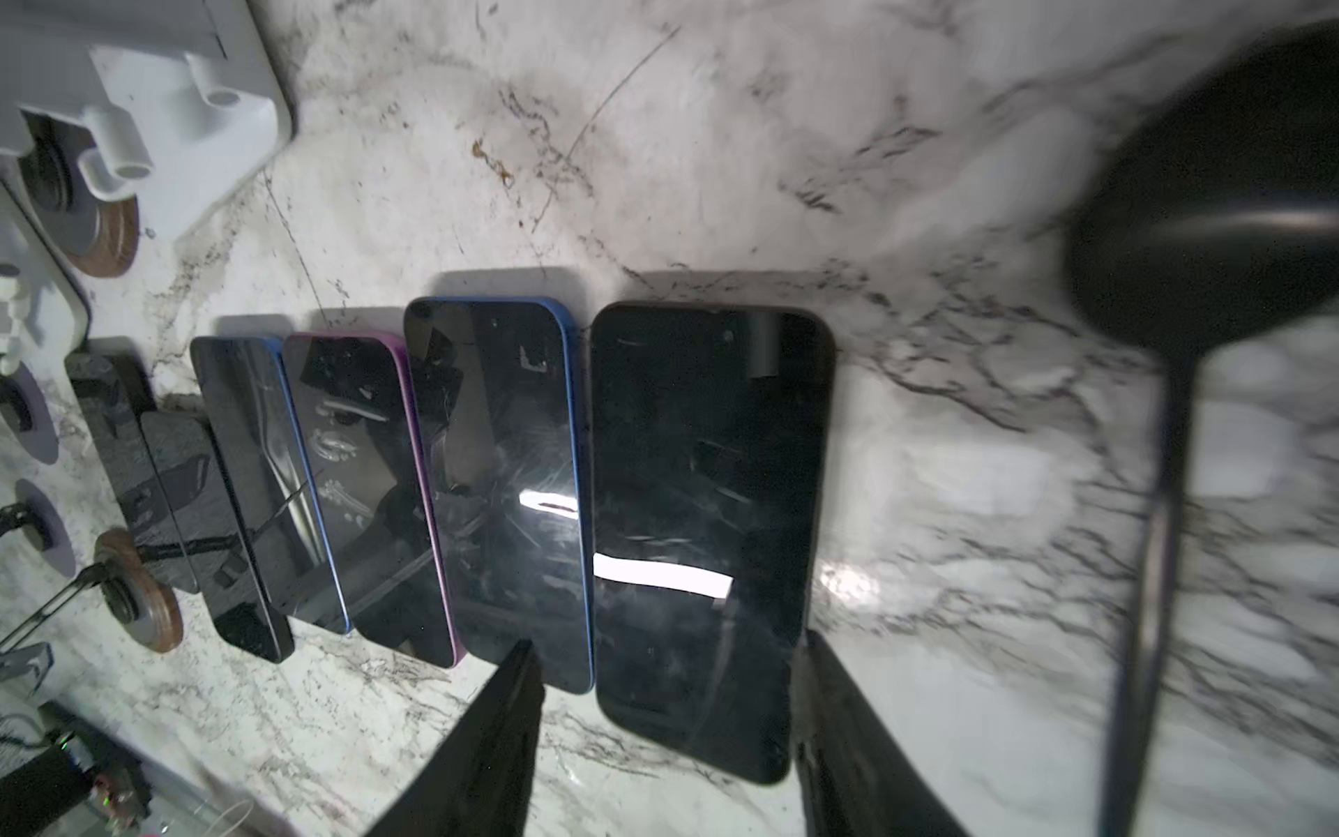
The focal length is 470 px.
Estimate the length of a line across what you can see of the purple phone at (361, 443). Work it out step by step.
Real size ≈ 14.3 cm
Opposite edges: (340, 332), (400, 650)
Apparent size = √((400 - 340)² + (650 - 332)²) = 324 px
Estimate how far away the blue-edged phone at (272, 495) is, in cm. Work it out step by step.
Real size ≈ 14.4 cm
Opposite edges: (233, 338), (303, 620)
Apparent size = √((303 - 233)² + (620 - 338)²) = 291 px
Distance = focal length · real size / apparent size = 470 · 14.4 / 291 = 23.3 cm
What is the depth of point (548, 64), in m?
0.137
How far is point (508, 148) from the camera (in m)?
0.148
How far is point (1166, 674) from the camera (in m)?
0.114
